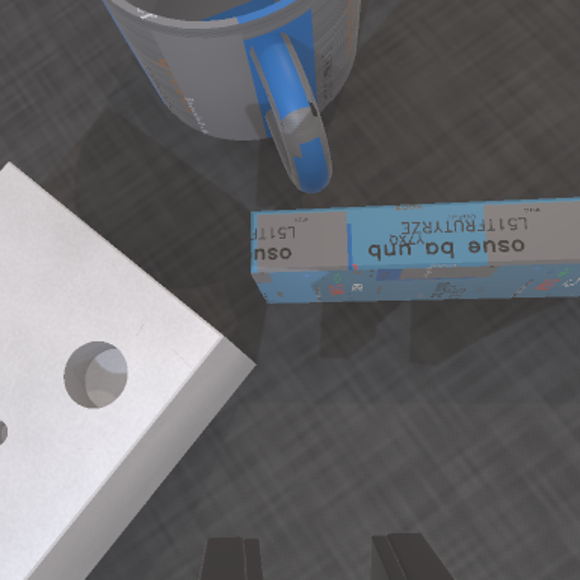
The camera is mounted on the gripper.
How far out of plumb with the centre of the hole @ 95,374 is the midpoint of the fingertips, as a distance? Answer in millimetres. 59
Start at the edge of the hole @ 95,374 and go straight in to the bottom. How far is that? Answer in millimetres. 12
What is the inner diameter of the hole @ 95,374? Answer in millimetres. 14
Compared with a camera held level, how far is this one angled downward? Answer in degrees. 77
